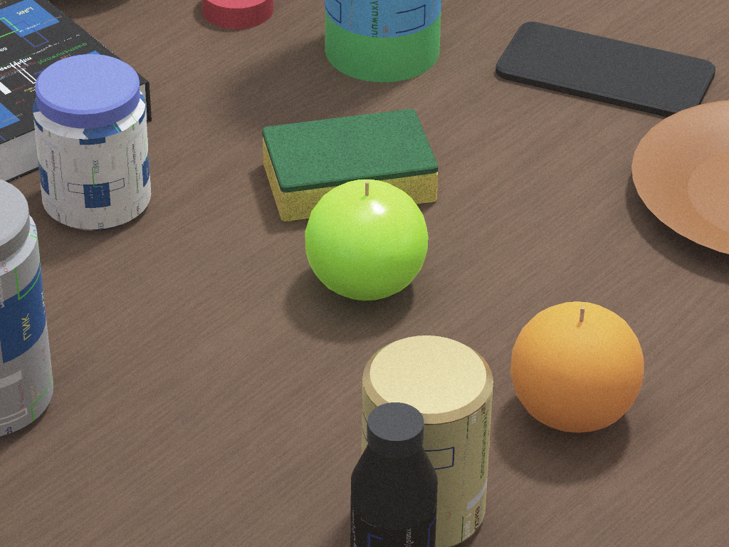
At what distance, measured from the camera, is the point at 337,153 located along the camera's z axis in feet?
5.12

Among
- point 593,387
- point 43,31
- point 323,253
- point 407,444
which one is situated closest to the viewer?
point 407,444

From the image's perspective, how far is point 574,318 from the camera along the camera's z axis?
135.9cm

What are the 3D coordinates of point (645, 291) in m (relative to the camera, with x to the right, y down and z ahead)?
(0.188, 0.012, 1.497)

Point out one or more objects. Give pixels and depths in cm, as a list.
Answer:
- bottle [394, 483]: 119.3 cm
- sponge [347, 157]: 155.5 cm

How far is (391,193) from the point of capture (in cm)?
145.8

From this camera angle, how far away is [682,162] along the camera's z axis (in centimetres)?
159.5

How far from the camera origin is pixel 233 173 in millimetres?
1594

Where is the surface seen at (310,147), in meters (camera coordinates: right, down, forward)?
(-0.038, -0.088, 1.565)

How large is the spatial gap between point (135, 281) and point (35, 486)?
0.653 ft

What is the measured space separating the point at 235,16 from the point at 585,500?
0.56 m

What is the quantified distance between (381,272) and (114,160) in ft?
0.66

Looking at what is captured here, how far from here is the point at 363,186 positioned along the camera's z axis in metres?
1.46

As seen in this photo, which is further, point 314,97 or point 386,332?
point 314,97

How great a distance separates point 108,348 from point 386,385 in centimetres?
25.9

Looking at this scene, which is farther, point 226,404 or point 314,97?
point 314,97

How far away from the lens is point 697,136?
1614 mm

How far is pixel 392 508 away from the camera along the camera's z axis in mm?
1198
